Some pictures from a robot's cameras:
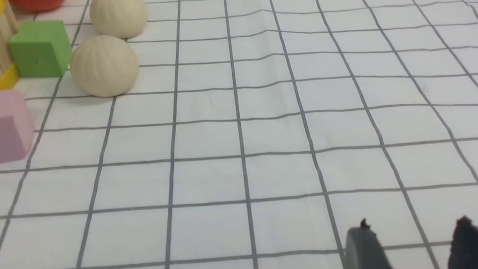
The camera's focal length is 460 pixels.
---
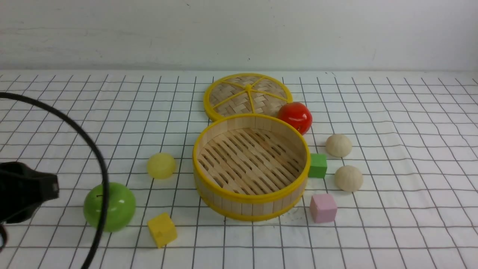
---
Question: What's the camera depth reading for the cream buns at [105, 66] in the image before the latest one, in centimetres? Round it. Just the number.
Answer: 35

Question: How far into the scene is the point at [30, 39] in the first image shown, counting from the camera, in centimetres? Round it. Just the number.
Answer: 37

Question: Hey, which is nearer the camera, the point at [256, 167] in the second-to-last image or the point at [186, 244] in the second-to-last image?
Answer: point at [186, 244] in the second-to-last image

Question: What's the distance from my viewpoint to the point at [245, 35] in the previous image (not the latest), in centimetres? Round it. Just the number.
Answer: 43

